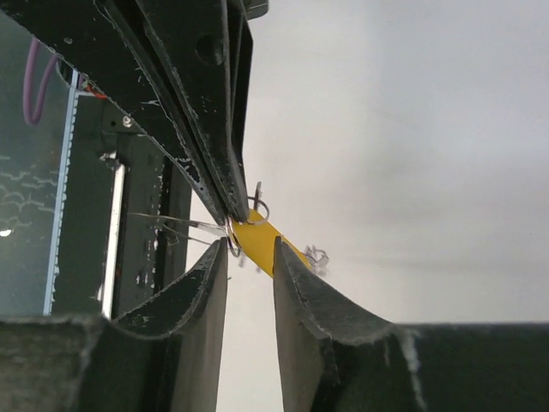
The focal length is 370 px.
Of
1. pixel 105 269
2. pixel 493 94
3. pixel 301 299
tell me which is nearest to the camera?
pixel 301 299

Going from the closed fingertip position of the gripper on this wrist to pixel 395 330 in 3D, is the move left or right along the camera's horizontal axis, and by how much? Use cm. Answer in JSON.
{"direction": "right", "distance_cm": 2.1}

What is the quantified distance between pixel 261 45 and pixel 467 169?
302 mm

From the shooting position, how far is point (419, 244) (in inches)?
17.85

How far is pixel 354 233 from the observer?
0.451 m

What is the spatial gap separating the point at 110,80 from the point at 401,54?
1.526 feet

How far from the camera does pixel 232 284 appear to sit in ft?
1.429

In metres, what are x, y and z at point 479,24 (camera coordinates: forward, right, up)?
(0.492, 0.265, 0.236)

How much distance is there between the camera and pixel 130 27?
8.7cm

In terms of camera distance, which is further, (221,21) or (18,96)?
(18,96)

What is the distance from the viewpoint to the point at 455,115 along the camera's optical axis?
0.476 meters

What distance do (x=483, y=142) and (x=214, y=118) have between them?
457 millimetres

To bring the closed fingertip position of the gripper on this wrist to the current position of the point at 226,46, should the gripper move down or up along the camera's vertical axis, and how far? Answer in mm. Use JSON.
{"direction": "up", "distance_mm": 59}

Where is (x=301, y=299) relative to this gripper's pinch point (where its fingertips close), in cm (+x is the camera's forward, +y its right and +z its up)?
(-6.2, 1.6, -0.5)

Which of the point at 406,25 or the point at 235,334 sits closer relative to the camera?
the point at 235,334

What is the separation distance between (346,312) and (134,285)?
398 millimetres

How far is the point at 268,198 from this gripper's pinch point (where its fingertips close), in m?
0.303

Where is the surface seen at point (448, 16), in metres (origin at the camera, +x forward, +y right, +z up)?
(0.492, 0.226, 0.247)

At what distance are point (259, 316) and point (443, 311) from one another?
0.713 feet

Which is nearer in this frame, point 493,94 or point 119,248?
point 119,248

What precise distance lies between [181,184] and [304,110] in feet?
0.588

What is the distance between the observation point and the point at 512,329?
3.4 centimetres

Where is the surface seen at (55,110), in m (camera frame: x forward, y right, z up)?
(0.447, -0.276, 0.120)

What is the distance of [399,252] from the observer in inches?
17.75

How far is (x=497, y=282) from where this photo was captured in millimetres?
452

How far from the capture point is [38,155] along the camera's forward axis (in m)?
0.438

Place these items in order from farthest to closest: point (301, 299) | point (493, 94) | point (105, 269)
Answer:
1. point (493, 94)
2. point (105, 269)
3. point (301, 299)
